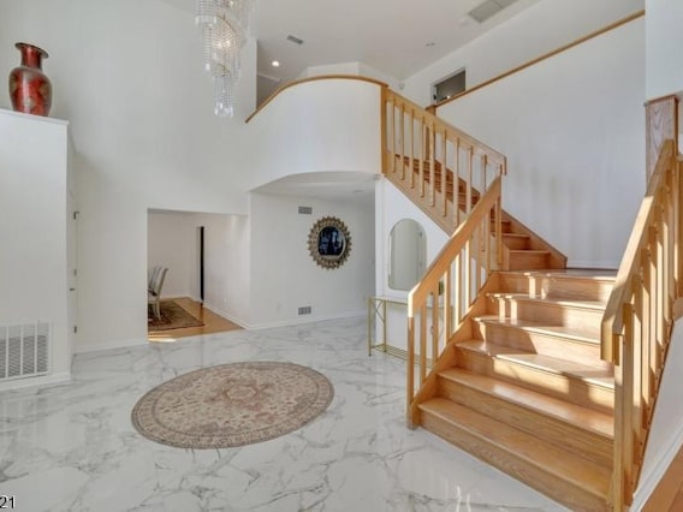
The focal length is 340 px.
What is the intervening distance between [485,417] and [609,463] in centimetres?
69

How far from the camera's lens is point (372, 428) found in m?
2.61

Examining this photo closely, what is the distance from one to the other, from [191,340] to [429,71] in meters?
6.72

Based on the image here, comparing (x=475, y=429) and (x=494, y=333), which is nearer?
(x=475, y=429)

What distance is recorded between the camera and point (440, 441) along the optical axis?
2405mm

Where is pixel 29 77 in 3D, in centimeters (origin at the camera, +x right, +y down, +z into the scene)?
(-344, -197, 373)

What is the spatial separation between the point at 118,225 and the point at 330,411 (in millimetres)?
4021

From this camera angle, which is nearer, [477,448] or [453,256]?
[477,448]

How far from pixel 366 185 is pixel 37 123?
4.02 m

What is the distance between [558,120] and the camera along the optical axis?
4271 mm

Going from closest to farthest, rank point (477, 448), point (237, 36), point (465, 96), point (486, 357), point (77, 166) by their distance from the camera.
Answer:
1. point (477, 448)
2. point (486, 357)
3. point (237, 36)
4. point (77, 166)
5. point (465, 96)

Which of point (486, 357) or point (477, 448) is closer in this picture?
point (477, 448)

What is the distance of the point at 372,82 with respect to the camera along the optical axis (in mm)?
4569

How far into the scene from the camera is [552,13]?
5.14 meters

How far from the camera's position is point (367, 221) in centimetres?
729

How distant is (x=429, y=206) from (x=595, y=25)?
367 centimetres

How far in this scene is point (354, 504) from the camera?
6.08 ft

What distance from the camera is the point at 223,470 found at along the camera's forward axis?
2122 mm

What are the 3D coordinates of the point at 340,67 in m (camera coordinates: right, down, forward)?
(-0.02, -3.82, 6.97)

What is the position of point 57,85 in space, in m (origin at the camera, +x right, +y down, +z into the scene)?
(-3.71, -2.22, 4.41)

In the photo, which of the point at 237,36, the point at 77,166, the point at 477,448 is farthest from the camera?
the point at 77,166

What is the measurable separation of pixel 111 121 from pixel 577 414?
237 inches

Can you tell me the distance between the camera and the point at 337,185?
5398mm
